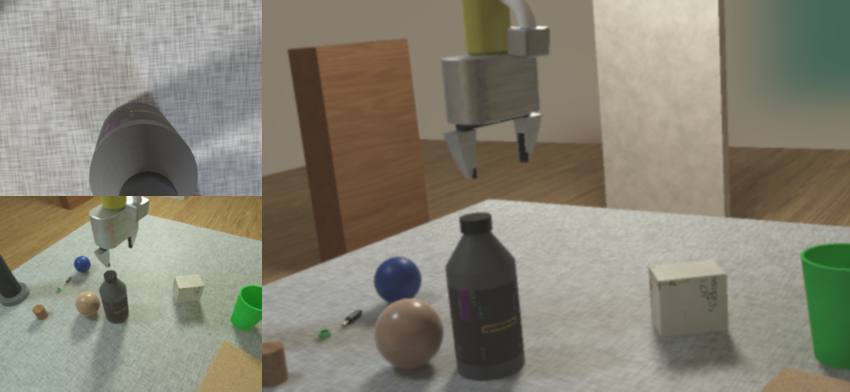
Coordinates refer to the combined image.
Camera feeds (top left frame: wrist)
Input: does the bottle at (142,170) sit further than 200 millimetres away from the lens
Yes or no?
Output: No.
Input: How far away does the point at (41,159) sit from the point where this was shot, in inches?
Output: 11.6 inches.
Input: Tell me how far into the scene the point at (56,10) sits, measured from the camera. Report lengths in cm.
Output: The point at (56,10) sits about 28.0 centimetres away.
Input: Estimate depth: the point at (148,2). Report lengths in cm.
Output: Roughly 28.1 centimetres.
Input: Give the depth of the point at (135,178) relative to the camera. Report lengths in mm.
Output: About 152 millimetres from the camera.
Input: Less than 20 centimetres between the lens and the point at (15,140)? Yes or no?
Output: No.
